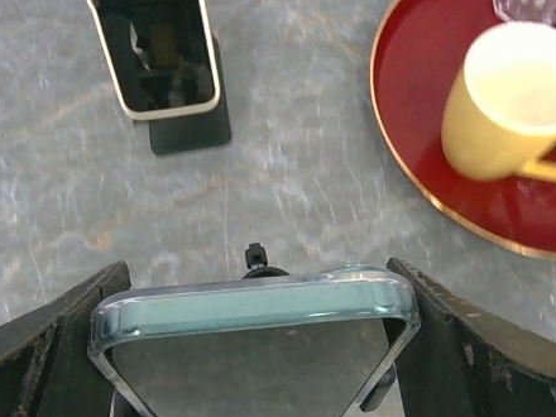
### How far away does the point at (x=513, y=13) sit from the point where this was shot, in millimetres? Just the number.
441

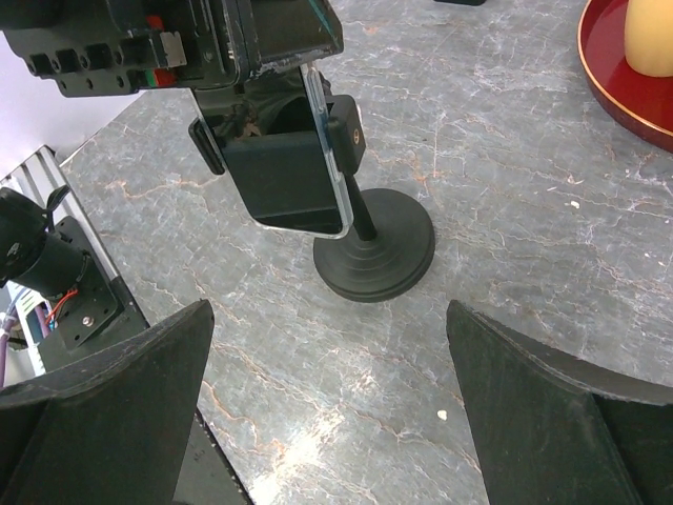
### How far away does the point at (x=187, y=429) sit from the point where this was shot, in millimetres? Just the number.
124

